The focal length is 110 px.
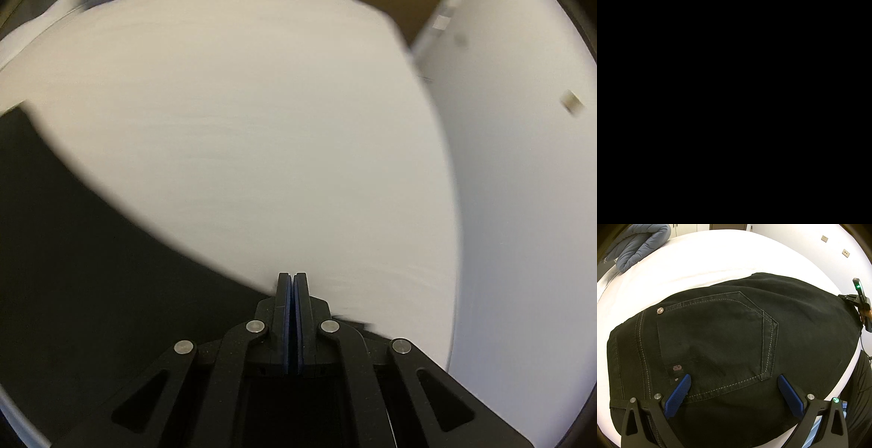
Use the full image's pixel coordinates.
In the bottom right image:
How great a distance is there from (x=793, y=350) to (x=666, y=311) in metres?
0.190

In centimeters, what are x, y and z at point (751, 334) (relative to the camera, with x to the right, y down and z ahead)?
(2.1, -0.8, 13.0)

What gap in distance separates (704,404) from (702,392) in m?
0.015

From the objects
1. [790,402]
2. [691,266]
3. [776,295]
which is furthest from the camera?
[691,266]

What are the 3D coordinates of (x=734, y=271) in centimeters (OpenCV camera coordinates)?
(-0.3, -17.9, 23.4)

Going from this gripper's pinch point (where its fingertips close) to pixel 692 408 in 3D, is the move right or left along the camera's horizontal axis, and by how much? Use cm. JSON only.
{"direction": "left", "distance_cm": 4.6}

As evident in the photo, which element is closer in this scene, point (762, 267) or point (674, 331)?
point (674, 331)

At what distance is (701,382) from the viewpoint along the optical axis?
105 millimetres

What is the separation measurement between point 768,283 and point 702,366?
0.172m

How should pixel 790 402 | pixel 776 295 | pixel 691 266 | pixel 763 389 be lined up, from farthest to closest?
pixel 691 266
pixel 776 295
pixel 763 389
pixel 790 402

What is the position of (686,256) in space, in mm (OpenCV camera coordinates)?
(-177, -307, 259)

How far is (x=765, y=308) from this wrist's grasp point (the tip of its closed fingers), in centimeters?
9.5

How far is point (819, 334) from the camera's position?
0.143 metres

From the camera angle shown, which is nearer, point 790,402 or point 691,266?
point 790,402

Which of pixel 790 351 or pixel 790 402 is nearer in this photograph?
pixel 790 402

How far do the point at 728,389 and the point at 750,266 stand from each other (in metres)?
0.308

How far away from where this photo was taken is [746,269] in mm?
239

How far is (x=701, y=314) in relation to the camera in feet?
0.428

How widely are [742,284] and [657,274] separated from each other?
0.294 m

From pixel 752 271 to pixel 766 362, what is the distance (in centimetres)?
24.5

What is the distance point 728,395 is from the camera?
103 millimetres

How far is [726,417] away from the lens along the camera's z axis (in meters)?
0.093

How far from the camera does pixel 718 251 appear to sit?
0.280 m

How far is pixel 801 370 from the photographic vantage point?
0.390 ft

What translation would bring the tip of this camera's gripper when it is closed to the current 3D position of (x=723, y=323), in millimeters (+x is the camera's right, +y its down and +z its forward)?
(-15, -57, 0)

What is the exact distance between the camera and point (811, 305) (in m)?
0.159

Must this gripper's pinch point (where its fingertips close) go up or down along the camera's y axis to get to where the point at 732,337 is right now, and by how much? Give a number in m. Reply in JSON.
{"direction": "up", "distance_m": 0.039}
